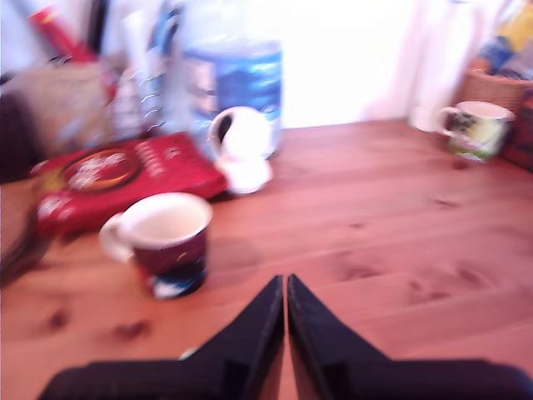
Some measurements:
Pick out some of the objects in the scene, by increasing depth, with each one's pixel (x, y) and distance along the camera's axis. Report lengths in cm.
dark red mug: [165, 233], 40.2 cm
red food package: [77, 191], 46.1 cm
large blue water bottle: [229, 62], 52.3 cm
green floral mug: [478, 131], 63.4 cm
wicker basket: [477, 85], 68.4 cm

